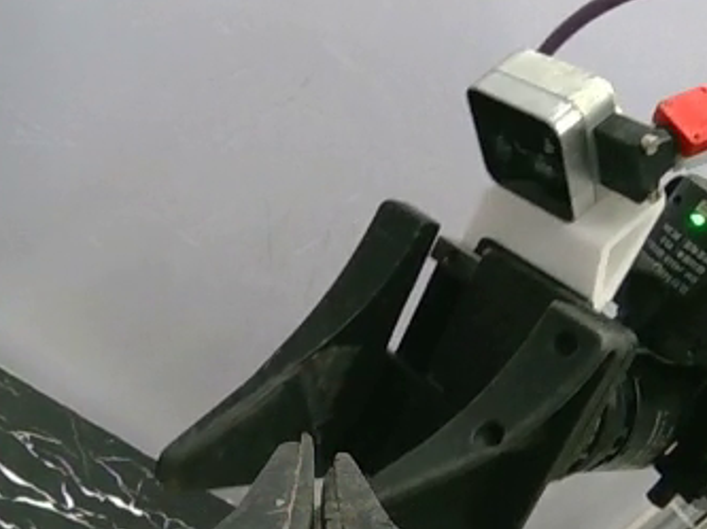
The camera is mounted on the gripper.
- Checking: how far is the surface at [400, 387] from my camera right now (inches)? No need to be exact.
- 11 in
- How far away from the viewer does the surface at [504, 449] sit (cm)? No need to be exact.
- 23 cm
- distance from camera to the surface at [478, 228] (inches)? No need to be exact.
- 11 in
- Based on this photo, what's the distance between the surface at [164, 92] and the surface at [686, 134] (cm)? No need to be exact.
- 46 cm
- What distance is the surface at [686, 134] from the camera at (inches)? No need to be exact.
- 10 in
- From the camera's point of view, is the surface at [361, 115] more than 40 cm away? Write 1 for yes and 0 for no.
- 1
